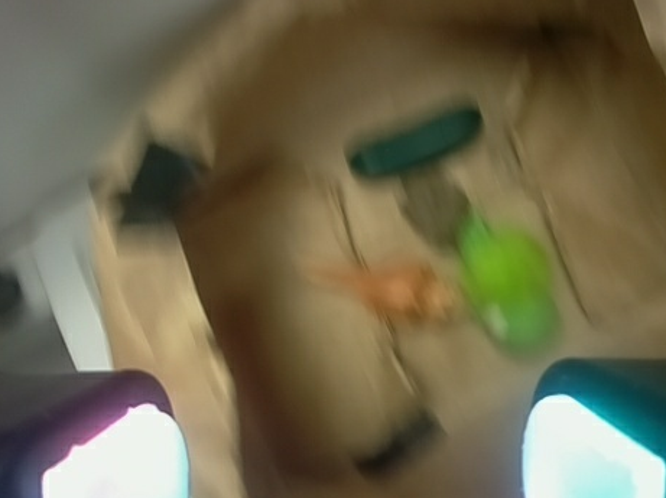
| closer: the surface at (6, 246) or the surface at (224, 479) | surface at (224, 479) |
| distance the surface at (470, 45) to the surface at (224, 479) (millimeters) | 236 |
| dist the surface at (516, 197) to the surface at (283, 254) (millimeters) | 128 |
| the surface at (516, 197) camera range (millimeters) | 250 |
| measured depth of the surface at (470, 45) (millimeters) | 251 |
| the surface at (296, 116) camera distance (millimeters) | 255 |
